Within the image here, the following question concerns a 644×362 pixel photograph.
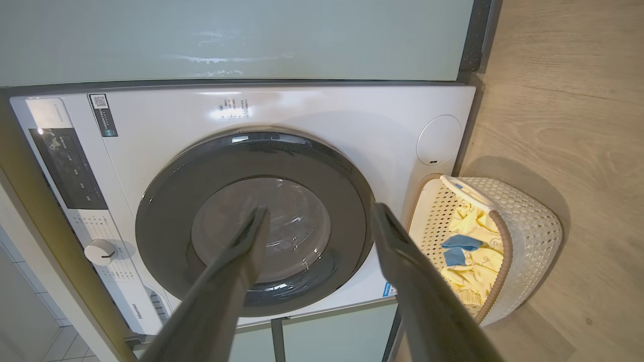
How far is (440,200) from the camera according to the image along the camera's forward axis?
1.764 ft

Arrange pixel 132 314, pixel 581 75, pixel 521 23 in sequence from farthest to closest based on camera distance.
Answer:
pixel 132 314, pixel 521 23, pixel 581 75

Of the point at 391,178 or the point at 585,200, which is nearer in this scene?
the point at 585,200

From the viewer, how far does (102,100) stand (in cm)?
36.3

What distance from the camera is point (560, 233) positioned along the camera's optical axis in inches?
14.48

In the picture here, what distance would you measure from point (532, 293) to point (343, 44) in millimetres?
556

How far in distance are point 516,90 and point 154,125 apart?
0.642 metres

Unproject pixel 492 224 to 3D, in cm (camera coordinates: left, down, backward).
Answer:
(-29.5, 7.5, -41.8)

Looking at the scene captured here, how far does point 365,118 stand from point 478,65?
263 mm

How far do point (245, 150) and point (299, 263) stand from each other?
33.4cm

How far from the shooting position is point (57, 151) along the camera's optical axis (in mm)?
379

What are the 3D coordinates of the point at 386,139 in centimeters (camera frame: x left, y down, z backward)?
(-13.2, -8.5, -50.2)

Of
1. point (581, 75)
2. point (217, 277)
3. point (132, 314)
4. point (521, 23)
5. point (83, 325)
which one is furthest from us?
point (132, 314)

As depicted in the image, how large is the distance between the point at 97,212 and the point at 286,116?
388mm

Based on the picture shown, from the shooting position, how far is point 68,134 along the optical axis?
0.372m

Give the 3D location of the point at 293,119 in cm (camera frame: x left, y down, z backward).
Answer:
(5.0, -10.9, -44.4)

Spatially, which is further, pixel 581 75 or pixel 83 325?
pixel 83 325

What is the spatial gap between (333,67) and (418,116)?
0.201 m

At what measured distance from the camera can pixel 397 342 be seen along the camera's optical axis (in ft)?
2.892

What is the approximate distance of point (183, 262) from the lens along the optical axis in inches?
20.41

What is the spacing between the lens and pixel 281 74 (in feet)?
1.330

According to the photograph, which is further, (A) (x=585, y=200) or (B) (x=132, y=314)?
(B) (x=132, y=314)

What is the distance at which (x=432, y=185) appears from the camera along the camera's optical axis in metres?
0.515
